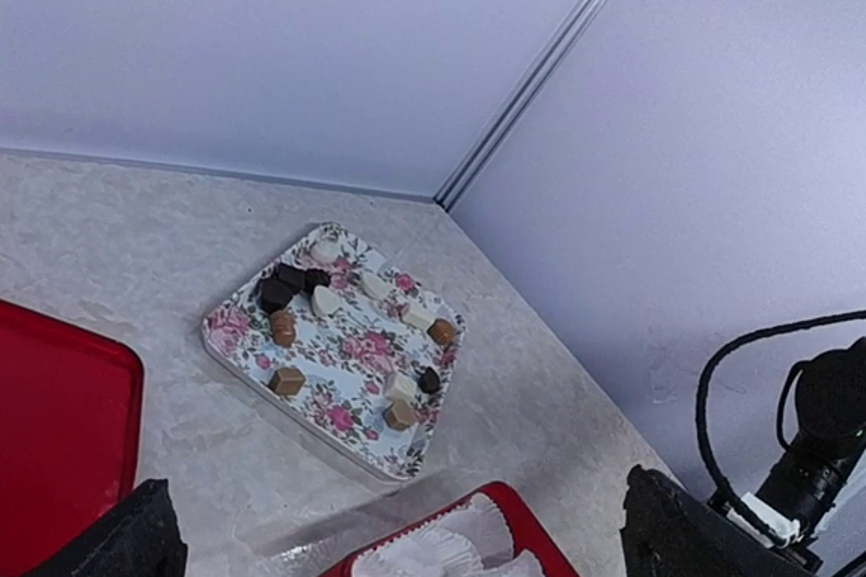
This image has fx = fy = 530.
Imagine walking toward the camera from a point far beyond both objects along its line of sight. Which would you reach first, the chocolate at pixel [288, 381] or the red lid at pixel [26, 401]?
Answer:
The chocolate.
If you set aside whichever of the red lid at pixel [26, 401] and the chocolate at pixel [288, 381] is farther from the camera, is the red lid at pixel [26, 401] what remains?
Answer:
Yes.
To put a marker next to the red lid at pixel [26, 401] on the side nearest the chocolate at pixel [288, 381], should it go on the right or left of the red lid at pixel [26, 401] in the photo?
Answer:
Right.
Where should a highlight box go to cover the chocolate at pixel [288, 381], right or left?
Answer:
Left.
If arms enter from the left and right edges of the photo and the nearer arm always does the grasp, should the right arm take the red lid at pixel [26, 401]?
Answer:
No.
